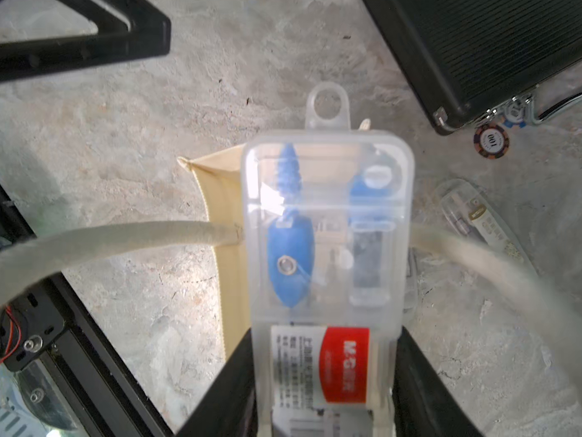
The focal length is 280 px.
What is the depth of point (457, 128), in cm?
29.3
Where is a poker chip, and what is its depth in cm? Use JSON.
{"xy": [490, 139], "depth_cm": 33.5}
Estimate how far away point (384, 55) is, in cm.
35.1
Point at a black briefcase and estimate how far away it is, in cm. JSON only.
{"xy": [490, 9], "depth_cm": 29.3}
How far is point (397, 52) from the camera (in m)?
0.330
